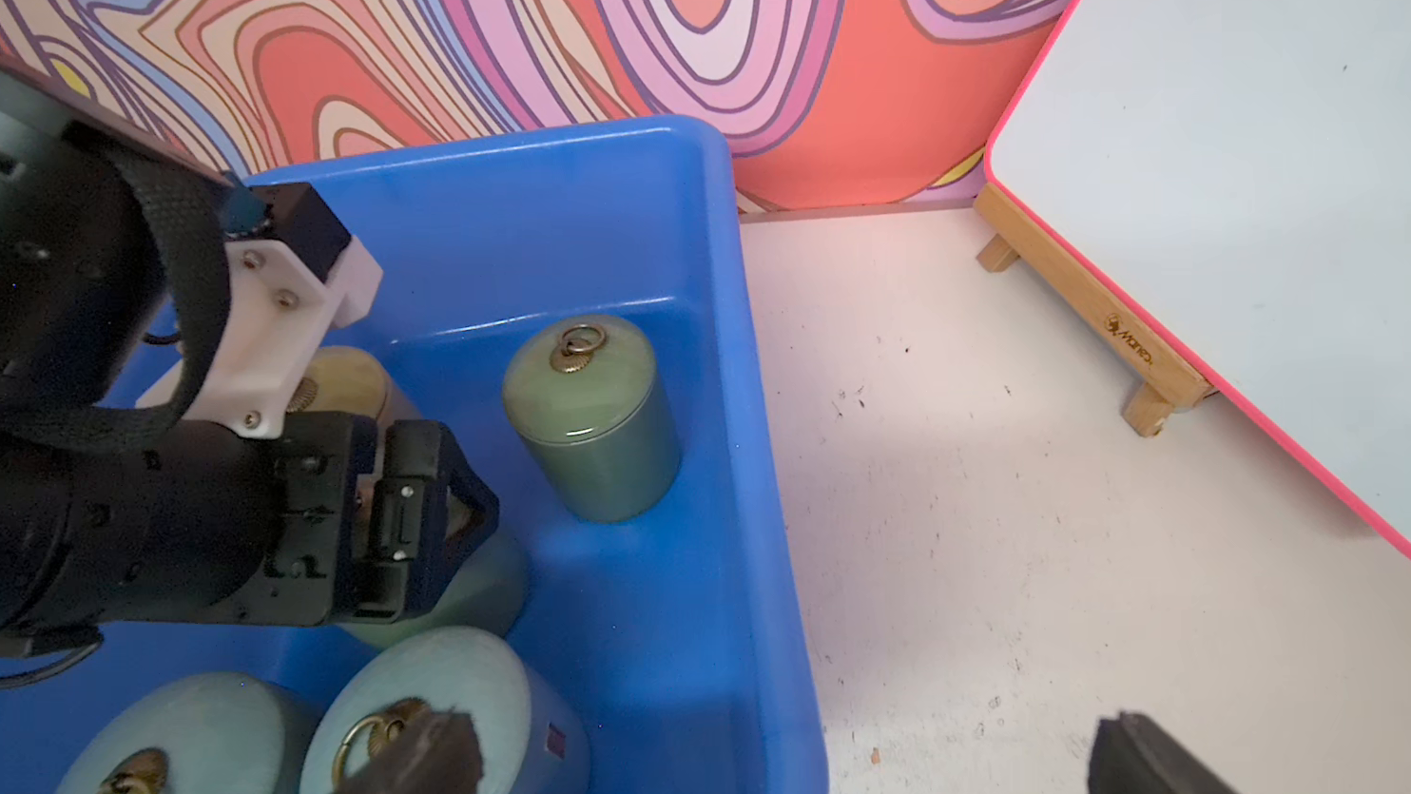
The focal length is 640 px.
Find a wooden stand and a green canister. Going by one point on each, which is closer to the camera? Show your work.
Wooden stand: at (1171, 386), depth ~ 36.6 cm
Green canister: at (582, 382), depth ~ 32.4 cm
Depths: 32.4 < 36.6
Closer: green canister
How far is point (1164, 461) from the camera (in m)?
0.391
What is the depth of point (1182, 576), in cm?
34.7
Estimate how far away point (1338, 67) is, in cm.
31.7
